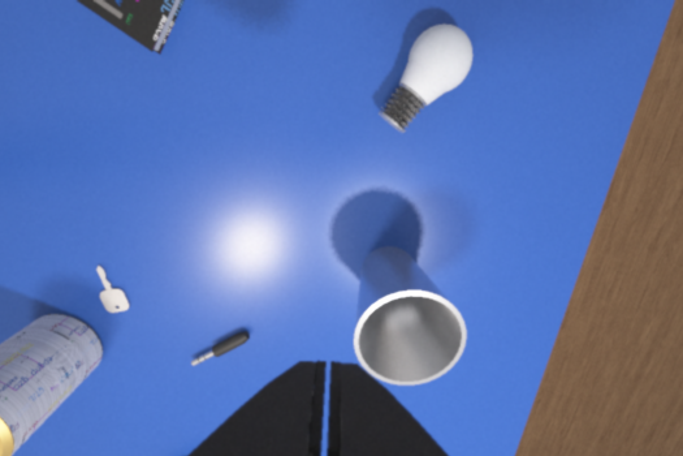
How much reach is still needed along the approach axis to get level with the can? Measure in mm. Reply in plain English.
Close to 132 mm.

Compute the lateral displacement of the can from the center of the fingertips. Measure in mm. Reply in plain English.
Roughly 248 mm to the left.

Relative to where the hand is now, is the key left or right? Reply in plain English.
Left, judging by the image.

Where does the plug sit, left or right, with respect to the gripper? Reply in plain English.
Easy: left.

